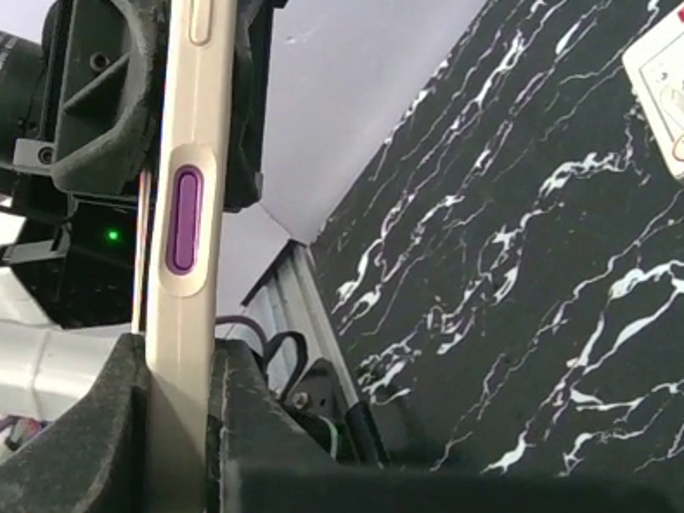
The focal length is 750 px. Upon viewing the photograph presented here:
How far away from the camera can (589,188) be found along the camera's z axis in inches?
18.70

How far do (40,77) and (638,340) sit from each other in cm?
30.8

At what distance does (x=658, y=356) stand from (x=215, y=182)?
312 millimetres

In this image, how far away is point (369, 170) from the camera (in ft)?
2.402

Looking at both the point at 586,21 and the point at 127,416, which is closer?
the point at 127,416

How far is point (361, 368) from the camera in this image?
587 millimetres

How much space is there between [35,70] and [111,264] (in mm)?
92

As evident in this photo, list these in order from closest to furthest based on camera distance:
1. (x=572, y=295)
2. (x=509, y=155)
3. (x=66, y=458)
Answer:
(x=66, y=458) < (x=572, y=295) < (x=509, y=155)

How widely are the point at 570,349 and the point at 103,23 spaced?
30.7 cm

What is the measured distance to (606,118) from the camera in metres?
0.490

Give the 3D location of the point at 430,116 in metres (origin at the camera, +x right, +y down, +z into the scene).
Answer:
(0.074, -0.122, 0.682)

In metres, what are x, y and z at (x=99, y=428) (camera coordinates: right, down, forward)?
(-0.031, 0.022, 0.091)

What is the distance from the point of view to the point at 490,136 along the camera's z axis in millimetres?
590

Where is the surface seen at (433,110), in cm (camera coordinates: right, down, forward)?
(7.6, -12.8, 67.9)

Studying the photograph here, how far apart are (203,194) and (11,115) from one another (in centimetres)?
20.0

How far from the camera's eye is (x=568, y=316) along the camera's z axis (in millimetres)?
440

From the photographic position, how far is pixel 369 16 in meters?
0.705

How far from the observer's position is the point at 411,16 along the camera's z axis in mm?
714

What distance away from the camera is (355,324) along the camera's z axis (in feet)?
2.042

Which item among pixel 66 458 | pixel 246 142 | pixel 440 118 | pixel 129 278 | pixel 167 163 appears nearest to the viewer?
pixel 66 458

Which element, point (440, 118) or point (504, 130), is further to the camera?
point (440, 118)

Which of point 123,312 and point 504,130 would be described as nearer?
point 123,312

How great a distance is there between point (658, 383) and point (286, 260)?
1.560 feet
